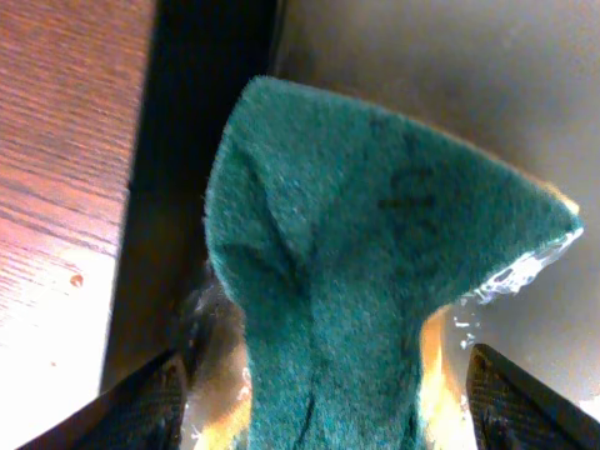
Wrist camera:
Query: I want to know the distance between the gripper fingertips and the green sponge @ (371, 219).
A: 0.8 centimeters
B: 1.8 centimeters
C: 0.4 centimeters
D: 3.9 centimeters
Result: D
